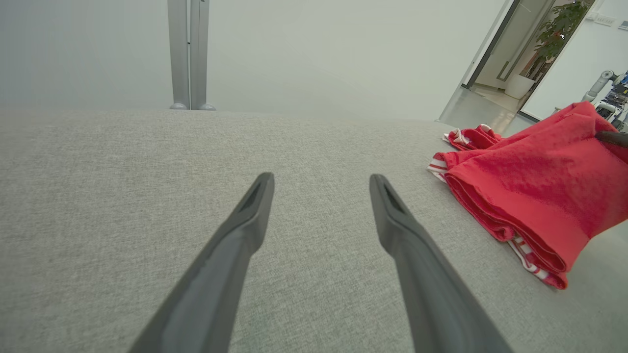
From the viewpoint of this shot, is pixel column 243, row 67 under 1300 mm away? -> yes
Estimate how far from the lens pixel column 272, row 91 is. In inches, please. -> approximately 26.0 in
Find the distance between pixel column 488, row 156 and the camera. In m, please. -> approximately 0.288 m
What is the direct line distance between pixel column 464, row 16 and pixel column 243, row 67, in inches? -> approximately 29.4 in
